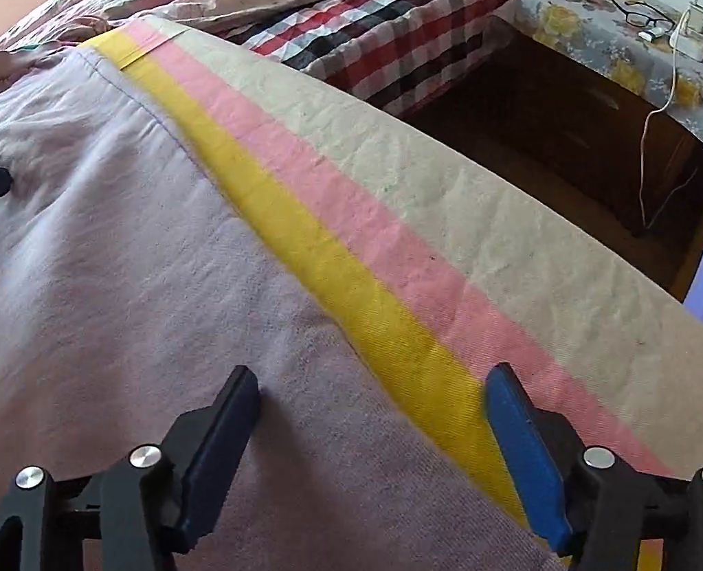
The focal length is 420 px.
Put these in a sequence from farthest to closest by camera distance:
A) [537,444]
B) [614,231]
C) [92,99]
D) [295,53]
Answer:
1. [614,231]
2. [295,53]
3. [92,99]
4. [537,444]

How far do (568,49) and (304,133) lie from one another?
0.772 m

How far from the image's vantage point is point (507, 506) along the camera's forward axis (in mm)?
94

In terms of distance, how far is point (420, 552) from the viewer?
8.8 cm

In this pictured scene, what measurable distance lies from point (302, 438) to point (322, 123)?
0.435 ft

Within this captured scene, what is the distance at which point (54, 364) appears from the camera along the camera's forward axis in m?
0.118

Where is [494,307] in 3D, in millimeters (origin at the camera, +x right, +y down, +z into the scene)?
(44, 7, 125)

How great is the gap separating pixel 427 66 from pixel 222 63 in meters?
0.626

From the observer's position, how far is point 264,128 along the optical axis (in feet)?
0.593

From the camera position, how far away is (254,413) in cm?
10.5

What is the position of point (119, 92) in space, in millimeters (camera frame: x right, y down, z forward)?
(-146, -118, 218)

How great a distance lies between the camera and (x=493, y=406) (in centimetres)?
10.3

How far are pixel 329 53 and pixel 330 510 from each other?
642mm

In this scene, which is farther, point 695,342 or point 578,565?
point 695,342

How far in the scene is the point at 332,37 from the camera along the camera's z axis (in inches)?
23.56

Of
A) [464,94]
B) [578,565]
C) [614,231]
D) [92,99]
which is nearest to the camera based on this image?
[578,565]

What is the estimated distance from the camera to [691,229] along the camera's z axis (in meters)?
0.744

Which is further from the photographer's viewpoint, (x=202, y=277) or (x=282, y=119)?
(x=282, y=119)

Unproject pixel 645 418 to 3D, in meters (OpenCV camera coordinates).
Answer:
(0.087, 0.041, 0.101)

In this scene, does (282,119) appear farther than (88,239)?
Yes

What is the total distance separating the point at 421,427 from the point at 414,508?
2.3 cm

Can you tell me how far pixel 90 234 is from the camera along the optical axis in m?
0.153

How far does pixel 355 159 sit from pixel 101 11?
0.846m
